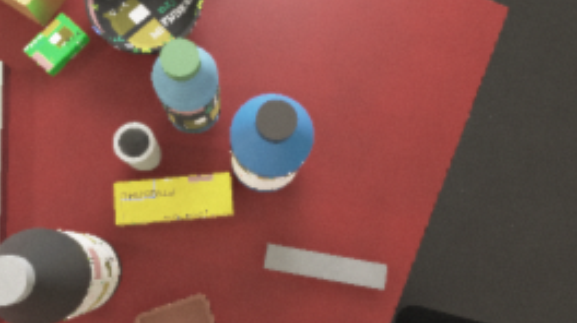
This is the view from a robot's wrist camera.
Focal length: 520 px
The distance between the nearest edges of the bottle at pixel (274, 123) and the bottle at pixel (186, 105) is 2.8 cm.
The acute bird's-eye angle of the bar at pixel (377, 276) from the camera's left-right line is 9°.
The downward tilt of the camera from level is 78°.
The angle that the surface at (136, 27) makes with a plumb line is 89°.
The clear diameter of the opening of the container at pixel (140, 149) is 2.7 cm.
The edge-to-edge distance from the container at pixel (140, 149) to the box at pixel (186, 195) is 1.1 cm.
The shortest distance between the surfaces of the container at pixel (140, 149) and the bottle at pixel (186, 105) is 2.3 cm.
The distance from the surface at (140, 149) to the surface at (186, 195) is 6.8 cm.
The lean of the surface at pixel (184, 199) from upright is 90°.
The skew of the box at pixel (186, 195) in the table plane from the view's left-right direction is 6°.
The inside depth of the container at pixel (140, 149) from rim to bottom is 5.5 cm.
